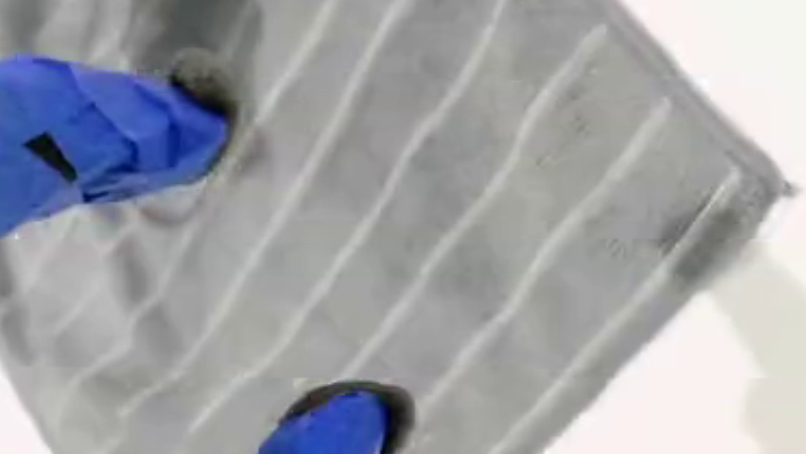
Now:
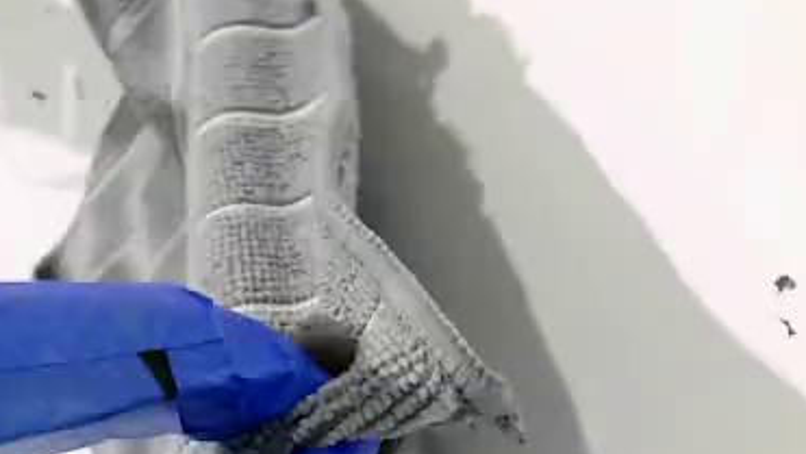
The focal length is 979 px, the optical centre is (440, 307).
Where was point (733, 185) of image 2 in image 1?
out of view
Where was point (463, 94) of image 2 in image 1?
out of view
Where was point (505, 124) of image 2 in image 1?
out of view
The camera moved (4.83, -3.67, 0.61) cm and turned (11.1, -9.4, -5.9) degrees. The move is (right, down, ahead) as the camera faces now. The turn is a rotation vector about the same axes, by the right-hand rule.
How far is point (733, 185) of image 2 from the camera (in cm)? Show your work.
Match in image 1: out of view, so can't triangulate
Depth ≈ 20.8 cm
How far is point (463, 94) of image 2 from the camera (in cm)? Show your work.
Match in image 1: out of view, so can't triangulate
Depth ≈ 26.5 cm
